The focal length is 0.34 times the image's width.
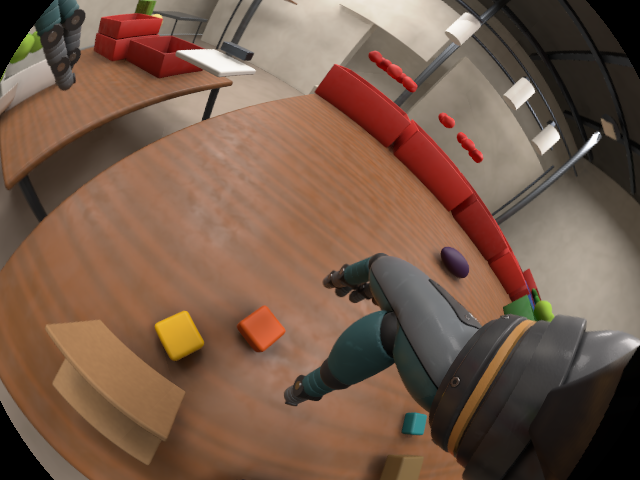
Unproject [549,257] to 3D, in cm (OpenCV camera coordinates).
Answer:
(470.3, 35.9, 260.5)

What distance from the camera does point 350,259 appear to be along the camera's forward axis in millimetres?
471

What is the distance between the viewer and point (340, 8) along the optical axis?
214.3 centimetres

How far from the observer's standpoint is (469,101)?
261.0cm

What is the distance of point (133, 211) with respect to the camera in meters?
0.25

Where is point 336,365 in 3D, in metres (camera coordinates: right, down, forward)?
(0.009, 0.065, 0.098)

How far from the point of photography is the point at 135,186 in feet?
0.88

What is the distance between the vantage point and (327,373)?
10.4 centimetres

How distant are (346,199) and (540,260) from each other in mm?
5071

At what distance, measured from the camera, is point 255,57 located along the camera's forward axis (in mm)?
3117

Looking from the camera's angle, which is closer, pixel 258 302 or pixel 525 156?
pixel 258 302

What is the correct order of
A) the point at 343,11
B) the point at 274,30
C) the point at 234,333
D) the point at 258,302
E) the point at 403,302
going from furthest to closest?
the point at 274,30, the point at 343,11, the point at 258,302, the point at 234,333, the point at 403,302

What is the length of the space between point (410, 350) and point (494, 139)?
468.0 cm

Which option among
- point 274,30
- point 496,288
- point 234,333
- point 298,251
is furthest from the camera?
point 274,30

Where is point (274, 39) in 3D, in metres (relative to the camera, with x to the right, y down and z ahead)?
(-0.869, -3.829, 2.794)

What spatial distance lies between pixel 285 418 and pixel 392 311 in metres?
0.26

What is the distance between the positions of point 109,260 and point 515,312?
192.8cm

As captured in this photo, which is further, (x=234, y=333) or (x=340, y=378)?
(x=234, y=333)

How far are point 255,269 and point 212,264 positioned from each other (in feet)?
0.23

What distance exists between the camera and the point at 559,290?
82.53 inches

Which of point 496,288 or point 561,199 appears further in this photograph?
point 561,199

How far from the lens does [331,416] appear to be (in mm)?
259

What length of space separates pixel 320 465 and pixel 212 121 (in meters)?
0.76
